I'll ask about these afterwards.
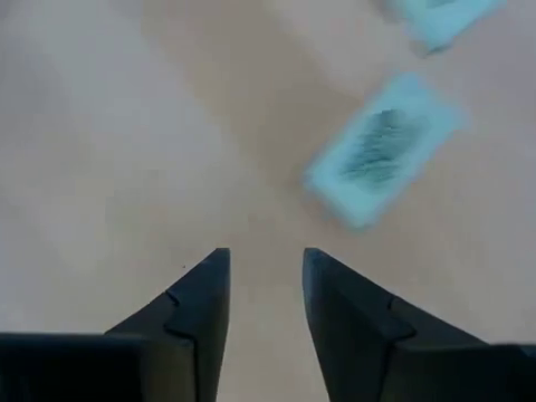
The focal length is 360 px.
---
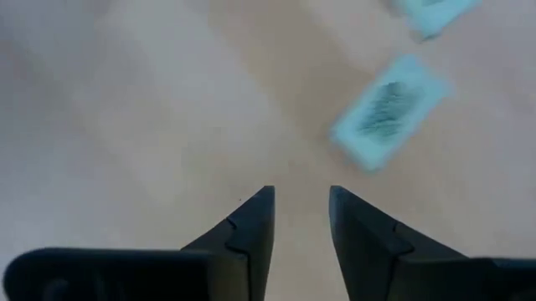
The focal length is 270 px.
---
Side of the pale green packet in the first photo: right.
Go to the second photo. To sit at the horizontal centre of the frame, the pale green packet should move left.
